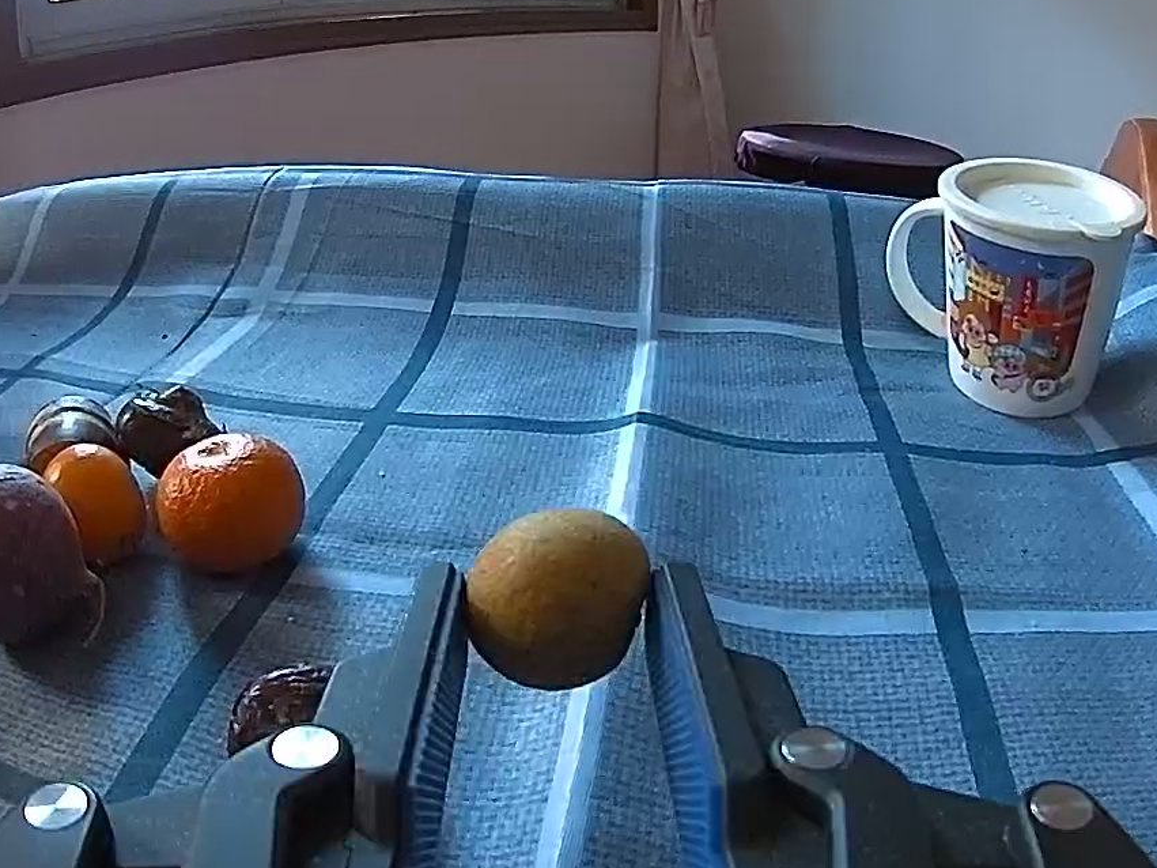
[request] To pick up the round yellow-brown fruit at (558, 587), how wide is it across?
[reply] Probably around 2.4 cm.
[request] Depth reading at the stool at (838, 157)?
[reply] 186.3 cm, roughly.
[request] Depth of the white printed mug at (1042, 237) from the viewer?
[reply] 28.8 cm, roughly.
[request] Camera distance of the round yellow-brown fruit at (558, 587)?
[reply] Looks like 10.9 cm.
